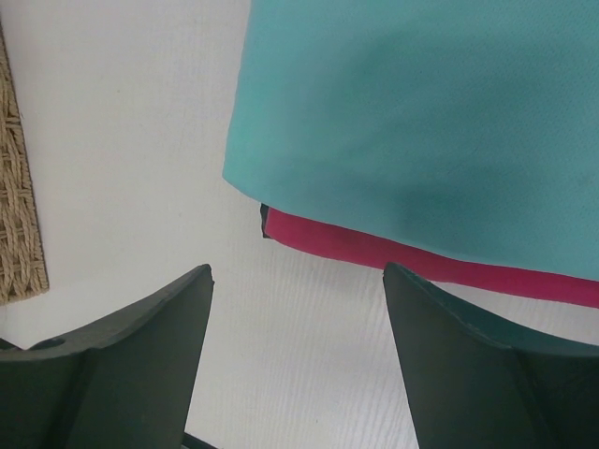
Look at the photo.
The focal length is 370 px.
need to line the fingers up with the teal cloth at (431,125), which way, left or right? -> right
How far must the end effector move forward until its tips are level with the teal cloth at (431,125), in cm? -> approximately 4.3cm
